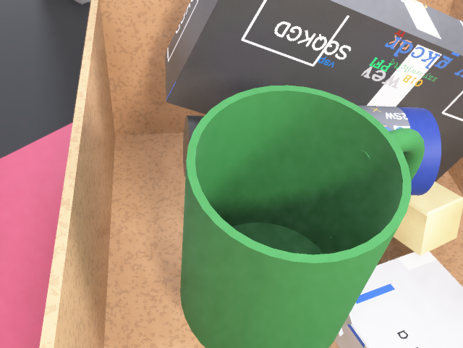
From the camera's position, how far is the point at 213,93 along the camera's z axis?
0.312 meters

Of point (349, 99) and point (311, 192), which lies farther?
point (349, 99)

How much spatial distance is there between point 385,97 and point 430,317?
120mm

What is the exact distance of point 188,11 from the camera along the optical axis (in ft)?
1.034

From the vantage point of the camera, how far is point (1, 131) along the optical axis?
1.700 m

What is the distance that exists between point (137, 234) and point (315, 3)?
0.628ft

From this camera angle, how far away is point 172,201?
413mm

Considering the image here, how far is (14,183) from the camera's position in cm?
42.5

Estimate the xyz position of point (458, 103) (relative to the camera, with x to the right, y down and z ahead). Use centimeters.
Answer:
(12.8, -4.0, 33.2)

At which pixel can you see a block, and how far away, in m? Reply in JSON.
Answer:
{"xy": [430, 220], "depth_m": 0.330}

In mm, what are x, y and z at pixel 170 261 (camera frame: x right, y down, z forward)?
(-38, 55, 370)

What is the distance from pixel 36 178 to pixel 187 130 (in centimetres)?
19.5

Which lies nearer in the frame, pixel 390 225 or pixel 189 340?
pixel 390 225

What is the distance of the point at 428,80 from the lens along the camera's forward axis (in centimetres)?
31.8

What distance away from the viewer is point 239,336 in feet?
0.763

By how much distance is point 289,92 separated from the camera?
9.03 inches

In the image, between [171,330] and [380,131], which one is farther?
[171,330]

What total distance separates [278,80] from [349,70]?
3.7 cm
